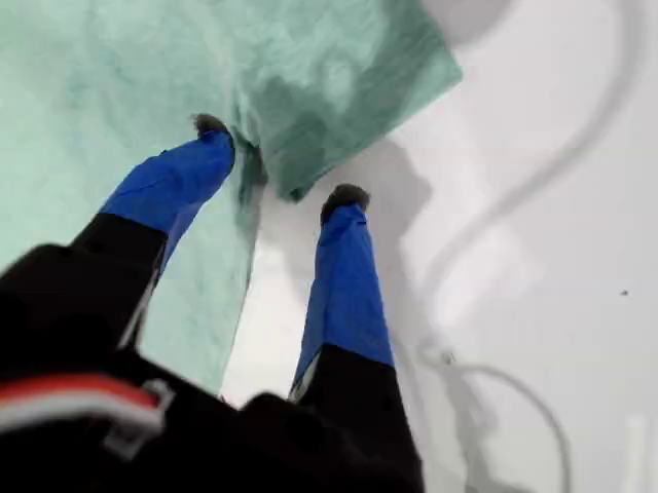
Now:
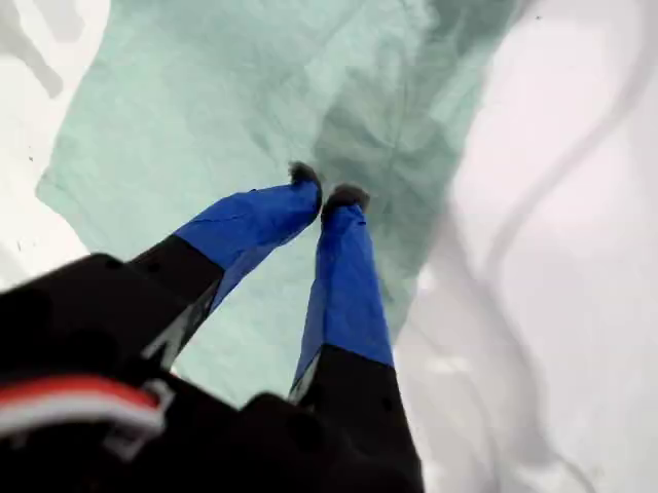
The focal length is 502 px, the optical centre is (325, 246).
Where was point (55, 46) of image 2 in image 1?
out of view
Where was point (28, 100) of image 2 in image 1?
out of view
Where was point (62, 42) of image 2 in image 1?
out of view
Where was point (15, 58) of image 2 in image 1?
out of view
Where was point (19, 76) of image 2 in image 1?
out of view
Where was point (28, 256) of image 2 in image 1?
out of view
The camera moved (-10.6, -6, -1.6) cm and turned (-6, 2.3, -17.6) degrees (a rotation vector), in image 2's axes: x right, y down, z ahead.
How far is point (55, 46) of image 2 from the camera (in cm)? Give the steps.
Same point in image 1: out of view, so can't triangulate
Depth ≈ 33.9 cm
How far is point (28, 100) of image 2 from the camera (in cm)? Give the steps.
Same point in image 1: out of view, so can't triangulate
Depth ≈ 36.5 cm
